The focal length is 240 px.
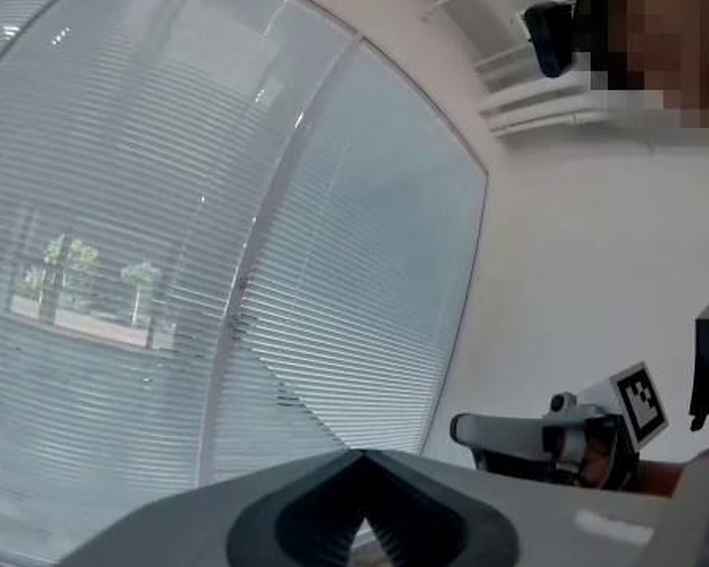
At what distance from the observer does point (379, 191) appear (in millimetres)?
887

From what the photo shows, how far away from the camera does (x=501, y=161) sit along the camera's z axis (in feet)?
4.94

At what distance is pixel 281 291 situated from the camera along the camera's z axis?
67.2 centimetres

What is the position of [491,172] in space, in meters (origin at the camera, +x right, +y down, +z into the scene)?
(0.871, -0.745, 1.396)

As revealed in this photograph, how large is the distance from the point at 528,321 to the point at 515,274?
0.28 meters

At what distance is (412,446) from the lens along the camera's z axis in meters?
0.99

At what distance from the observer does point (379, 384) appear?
87.0 cm

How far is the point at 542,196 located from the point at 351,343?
1.48 meters

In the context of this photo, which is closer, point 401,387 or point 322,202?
point 322,202

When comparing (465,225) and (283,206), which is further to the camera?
(465,225)

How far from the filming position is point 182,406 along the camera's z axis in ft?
1.61

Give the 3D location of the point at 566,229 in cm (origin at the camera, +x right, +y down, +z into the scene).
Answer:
(117.3, -35.2, 108.8)

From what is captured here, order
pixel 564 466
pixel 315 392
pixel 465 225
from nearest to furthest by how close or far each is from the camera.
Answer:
pixel 564 466 → pixel 315 392 → pixel 465 225

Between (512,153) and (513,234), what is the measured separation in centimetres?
75.4

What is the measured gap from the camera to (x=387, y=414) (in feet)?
2.93

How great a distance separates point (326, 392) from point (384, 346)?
0.29m

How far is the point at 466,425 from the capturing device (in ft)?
0.46

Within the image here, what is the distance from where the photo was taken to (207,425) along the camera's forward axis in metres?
0.52

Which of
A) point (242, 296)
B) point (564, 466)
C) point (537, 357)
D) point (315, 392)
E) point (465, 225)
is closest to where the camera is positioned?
point (564, 466)

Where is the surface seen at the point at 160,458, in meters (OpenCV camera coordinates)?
(-0.538, 0.446, 0.430)

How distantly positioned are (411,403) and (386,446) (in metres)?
0.23

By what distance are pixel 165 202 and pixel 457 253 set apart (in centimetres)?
118.2
